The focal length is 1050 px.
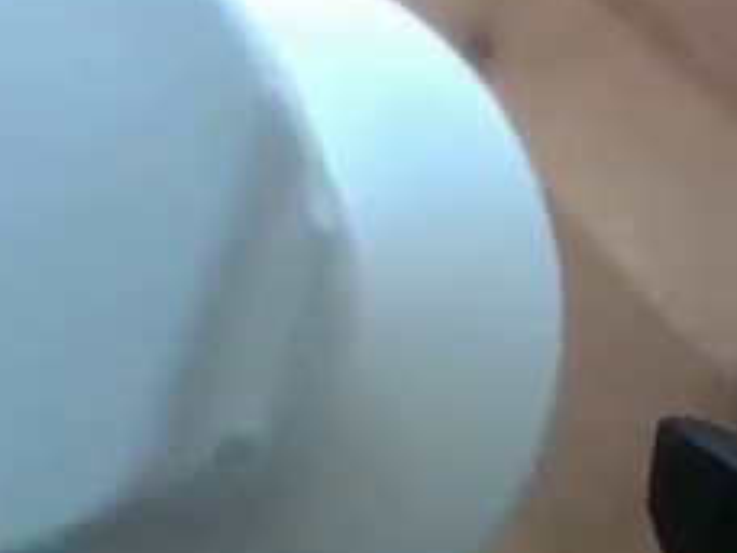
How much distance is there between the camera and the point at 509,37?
0.20m

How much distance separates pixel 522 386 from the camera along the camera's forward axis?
6.4 cm

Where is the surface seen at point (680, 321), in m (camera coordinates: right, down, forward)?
(0.055, 0.008, 0.193)

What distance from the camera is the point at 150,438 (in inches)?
1.39

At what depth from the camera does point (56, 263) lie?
0.118ft

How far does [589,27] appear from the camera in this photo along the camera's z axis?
0.20 metres

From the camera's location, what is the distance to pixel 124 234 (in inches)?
1.42

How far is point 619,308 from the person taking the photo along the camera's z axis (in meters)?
0.19

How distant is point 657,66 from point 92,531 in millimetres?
182

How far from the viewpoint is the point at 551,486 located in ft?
0.63

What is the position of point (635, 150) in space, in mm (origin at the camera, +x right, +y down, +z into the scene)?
(48, -23, 198)

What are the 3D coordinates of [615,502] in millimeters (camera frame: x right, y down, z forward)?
(43, 40, 189)

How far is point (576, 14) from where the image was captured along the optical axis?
20.3cm
